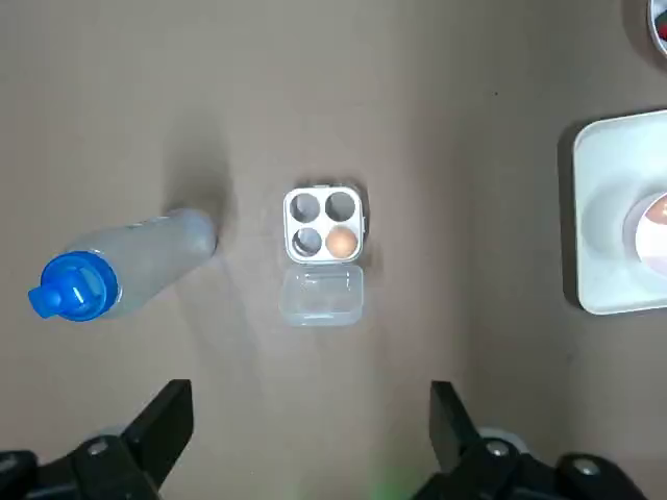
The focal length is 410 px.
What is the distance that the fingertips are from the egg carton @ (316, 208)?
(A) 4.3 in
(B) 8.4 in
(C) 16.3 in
C
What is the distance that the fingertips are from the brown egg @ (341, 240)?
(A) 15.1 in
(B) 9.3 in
A
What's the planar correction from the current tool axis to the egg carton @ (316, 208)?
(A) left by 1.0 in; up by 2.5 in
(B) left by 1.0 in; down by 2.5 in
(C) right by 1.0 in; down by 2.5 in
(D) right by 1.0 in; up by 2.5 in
A
